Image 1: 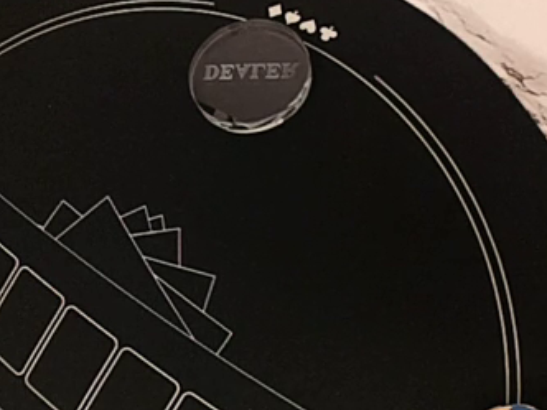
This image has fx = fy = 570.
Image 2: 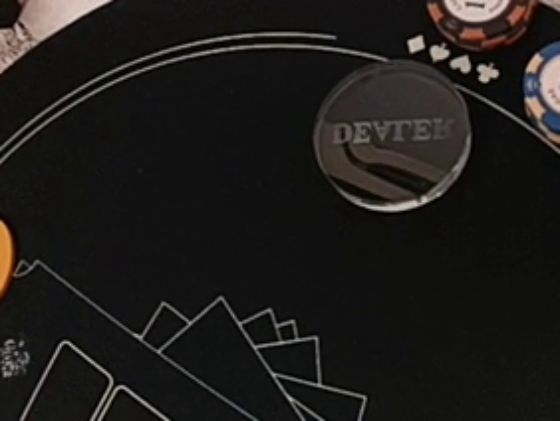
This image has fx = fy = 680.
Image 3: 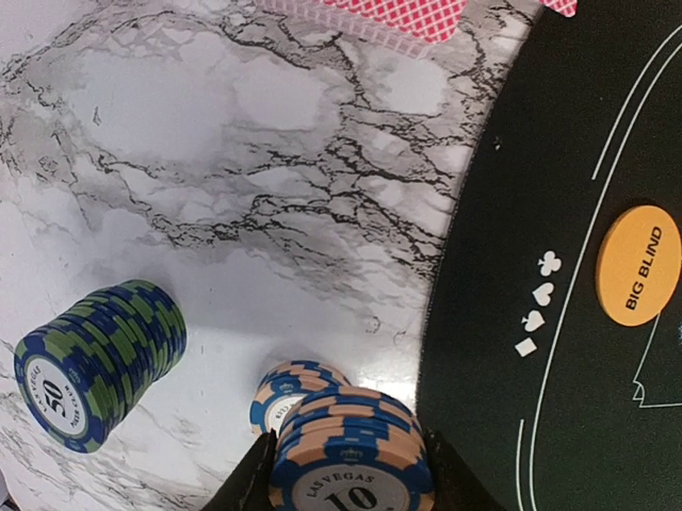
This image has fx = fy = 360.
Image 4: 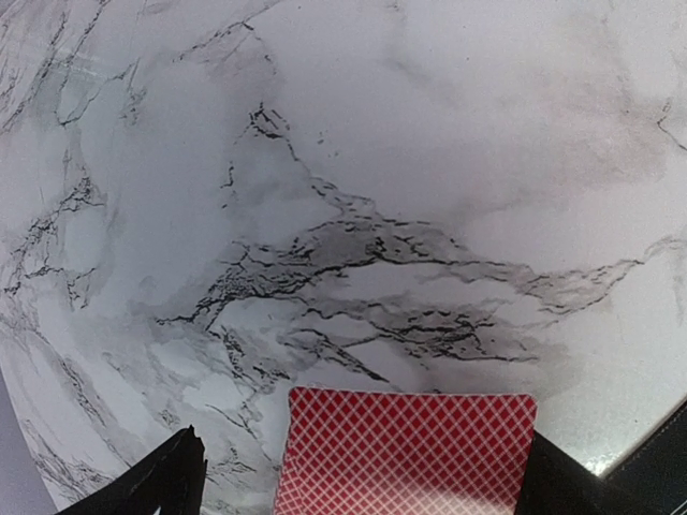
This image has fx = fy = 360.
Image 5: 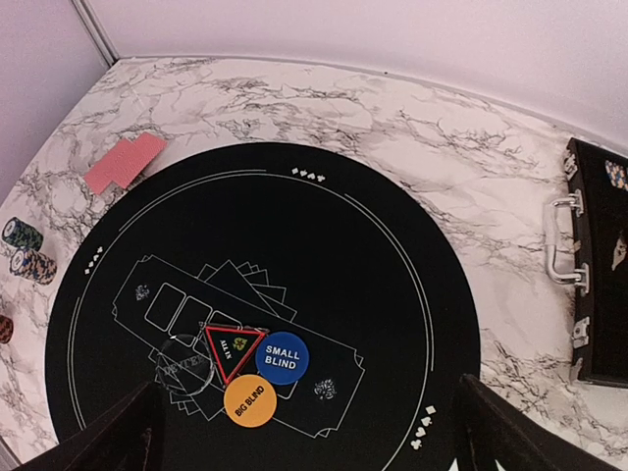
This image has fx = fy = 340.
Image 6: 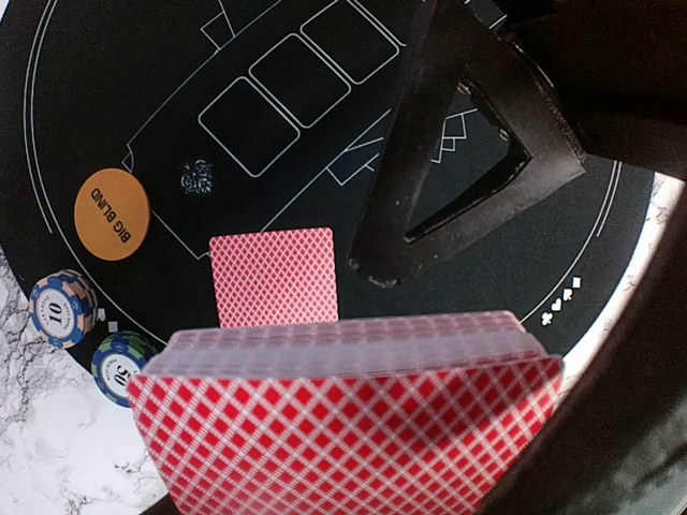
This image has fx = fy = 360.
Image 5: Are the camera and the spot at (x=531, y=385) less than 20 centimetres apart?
nope
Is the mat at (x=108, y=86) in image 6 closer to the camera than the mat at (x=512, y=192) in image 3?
nope
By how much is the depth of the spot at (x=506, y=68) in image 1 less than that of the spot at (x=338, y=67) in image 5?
23.7 centimetres
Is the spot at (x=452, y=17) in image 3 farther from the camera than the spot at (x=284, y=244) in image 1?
nope
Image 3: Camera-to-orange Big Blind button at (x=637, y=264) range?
11.0 centimetres
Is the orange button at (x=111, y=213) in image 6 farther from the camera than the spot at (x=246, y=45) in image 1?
nope
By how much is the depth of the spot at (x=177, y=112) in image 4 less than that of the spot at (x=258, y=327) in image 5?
20.0 centimetres
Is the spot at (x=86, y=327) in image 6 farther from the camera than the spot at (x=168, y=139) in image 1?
nope
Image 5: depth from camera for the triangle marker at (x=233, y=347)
29.9 centimetres
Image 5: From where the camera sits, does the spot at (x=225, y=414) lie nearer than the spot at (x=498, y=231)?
yep
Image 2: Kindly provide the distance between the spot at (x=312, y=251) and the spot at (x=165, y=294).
6.4 centimetres
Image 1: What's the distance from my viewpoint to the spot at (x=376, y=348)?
22.8 centimetres
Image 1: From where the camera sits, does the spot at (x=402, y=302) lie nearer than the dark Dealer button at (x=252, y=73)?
yep
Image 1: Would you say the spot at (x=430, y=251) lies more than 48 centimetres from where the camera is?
nope
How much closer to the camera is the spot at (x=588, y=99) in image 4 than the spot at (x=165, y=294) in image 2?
19.8 centimetres
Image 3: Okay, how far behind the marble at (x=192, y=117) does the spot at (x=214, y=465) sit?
3.2 centimetres
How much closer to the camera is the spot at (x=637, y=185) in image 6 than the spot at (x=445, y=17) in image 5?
16.1 centimetres
